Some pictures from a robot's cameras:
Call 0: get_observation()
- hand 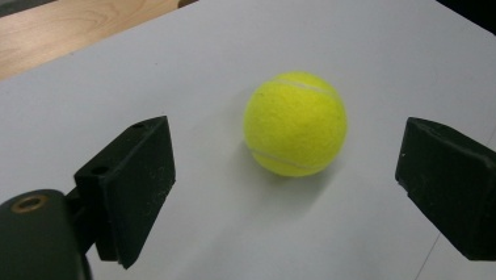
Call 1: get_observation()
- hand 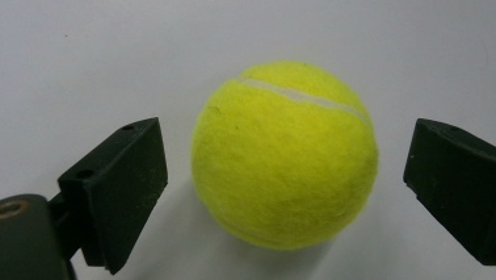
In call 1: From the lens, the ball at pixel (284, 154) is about 7.6 cm away.
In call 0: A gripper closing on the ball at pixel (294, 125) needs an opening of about 6.1 cm.
